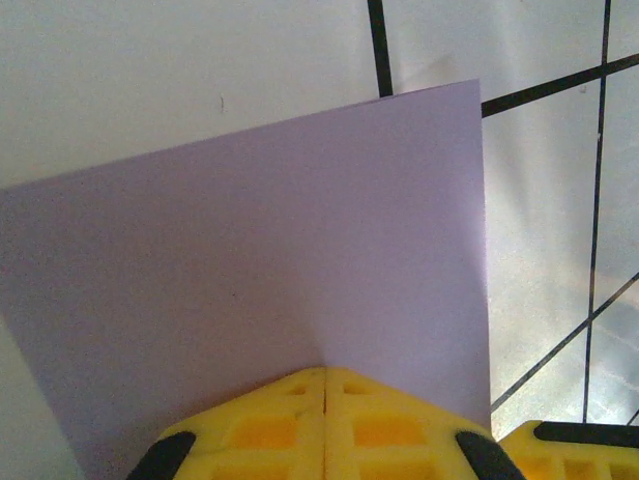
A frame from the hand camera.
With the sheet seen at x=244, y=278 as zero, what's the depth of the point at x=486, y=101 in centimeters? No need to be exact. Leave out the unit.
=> 3
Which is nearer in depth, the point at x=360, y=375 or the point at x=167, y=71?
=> point at x=167, y=71
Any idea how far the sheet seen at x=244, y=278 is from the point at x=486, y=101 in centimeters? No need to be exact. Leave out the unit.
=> 8
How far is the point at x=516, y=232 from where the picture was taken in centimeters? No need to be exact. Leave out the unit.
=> 13
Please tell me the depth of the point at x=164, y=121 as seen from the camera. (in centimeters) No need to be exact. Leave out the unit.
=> 6
